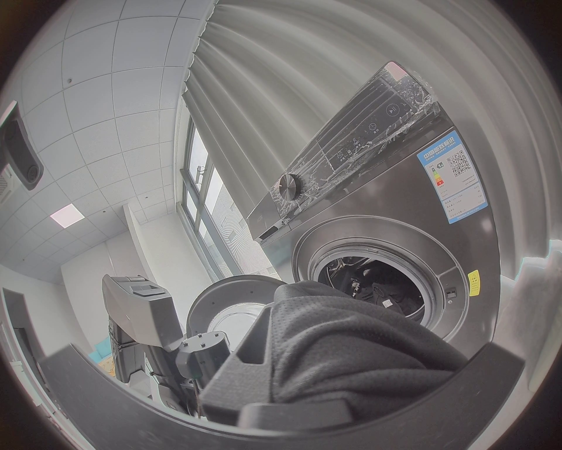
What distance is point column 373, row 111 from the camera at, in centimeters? 16.2 centimeters
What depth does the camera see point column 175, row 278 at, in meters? 2.944 meters
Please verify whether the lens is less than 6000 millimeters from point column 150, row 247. yep
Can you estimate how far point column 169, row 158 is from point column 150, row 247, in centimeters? 219.0 centimeters
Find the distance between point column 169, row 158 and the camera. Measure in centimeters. 222.2 centimeters
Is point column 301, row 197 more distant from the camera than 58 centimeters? nope
